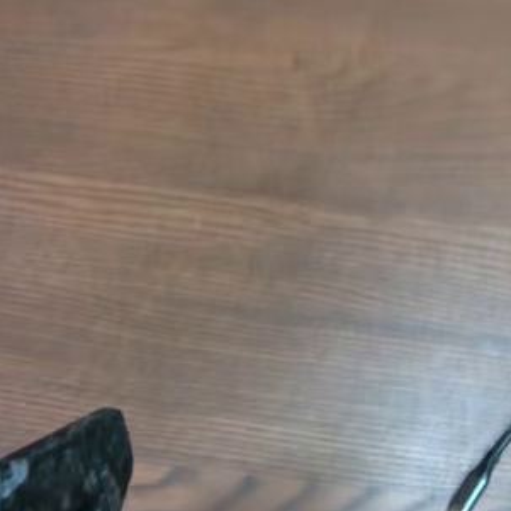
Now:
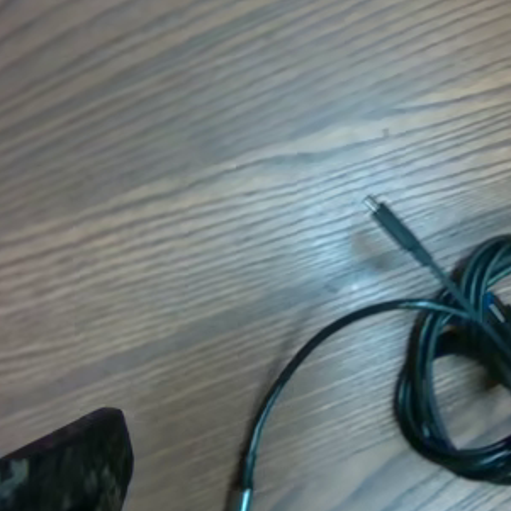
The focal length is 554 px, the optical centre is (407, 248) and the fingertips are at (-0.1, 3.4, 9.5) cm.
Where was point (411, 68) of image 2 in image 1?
out of view
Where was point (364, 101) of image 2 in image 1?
out of view
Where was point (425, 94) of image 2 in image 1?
out of view
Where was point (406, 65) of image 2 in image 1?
out of view
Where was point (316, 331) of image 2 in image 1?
out of view
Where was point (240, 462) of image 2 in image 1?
[484, 458]
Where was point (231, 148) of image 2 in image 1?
out of view
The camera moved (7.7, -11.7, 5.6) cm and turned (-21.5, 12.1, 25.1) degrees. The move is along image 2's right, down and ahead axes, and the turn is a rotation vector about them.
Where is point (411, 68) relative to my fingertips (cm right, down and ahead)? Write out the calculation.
Same point in image 1: out of view, so can't triangulate
Depth ≈ 30.6 cm
Right of the camera = (x - centre x) × depth / focal length = (411 - 407) × 30.6 / 554 = 0.2 cm
Down from the camera = (y - centre y) × depth / focal length = (68 - 248) × 30.6 / 554 = -9.9 cm
From the fingertips = (right, down, depth) - fingertips = (0.2, -9.9, 30.6) - (-0.1, 3.4, 9.5) = (0.3, -13.3, 21.1) cm
Is that point where the fingertips would close? no
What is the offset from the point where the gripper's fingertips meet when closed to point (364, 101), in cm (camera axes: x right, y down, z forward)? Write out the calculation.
Same point in image 1: out of view, so can't triangulate
Depth ≈ 29.9 cm
Right of the camera = (x - centre x) × depth / focal length = (364 - 407) × 29.9 / 554 = -2.3 cm
Down from the camera = (y - centre y) × depth / focal length = (101 - 248) × 29.9 / 554 = -7.9 cm
From the fingertips = (right, down, depth) - fingertips = (-2.3, -7.9, 29.9) - (-0.1, 3.4, 9.5) = (-2.2, -11.3, 20.4) cm
Is that point where the fingertips would close? no
